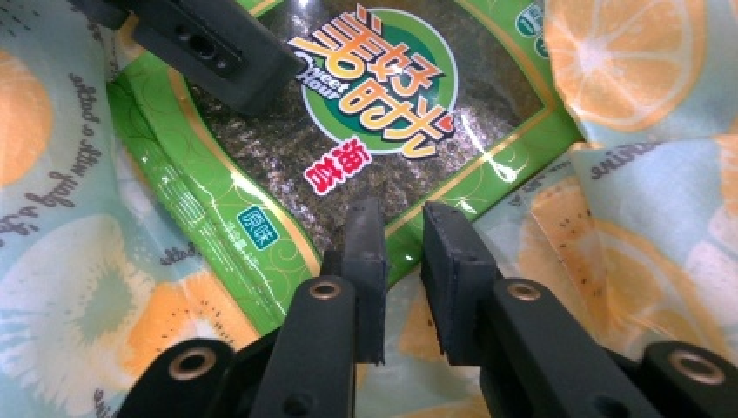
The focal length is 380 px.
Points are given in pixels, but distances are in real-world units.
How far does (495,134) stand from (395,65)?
0.137 feet

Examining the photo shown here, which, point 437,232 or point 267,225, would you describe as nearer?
point 437,232

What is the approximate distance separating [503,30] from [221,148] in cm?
10.4

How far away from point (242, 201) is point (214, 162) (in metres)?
0.017

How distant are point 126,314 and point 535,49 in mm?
159

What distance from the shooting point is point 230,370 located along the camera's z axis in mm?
57

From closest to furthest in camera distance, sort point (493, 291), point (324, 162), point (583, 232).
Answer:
point (493, 291) → point (583, 232) → point (324, 162)

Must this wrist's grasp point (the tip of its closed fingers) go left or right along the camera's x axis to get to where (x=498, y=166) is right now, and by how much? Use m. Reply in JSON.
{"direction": "right", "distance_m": 0.031}

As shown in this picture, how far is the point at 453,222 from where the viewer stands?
0.277 ft

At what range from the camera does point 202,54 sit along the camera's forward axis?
104mm

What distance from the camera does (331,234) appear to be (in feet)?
0.378

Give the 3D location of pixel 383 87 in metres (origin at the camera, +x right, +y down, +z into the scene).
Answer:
(0.005, -0.041, 0.127)

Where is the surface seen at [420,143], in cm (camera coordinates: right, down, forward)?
(1.7, -2.1, 12.0)

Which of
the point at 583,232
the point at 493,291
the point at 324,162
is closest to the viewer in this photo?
the point at 493,291

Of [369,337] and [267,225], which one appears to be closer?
[369,337]

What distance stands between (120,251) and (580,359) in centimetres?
13.0

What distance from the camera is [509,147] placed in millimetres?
118

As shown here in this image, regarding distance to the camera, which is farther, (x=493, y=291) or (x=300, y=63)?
(x=300, y=63)

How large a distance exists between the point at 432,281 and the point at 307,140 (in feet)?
0.211

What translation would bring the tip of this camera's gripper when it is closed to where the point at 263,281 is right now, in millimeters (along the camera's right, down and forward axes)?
(-40, 15, 1)

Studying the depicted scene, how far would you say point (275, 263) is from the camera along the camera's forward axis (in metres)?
0.114

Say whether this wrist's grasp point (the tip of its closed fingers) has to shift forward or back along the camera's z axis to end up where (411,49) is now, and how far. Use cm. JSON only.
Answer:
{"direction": "forward", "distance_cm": 2.0}

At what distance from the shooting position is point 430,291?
8.6 cm

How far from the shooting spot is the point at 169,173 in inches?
4.99

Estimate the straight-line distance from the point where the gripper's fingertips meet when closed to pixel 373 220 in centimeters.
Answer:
2.6

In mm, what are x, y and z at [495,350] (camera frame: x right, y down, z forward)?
(23, 25, 67)

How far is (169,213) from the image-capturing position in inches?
5.02
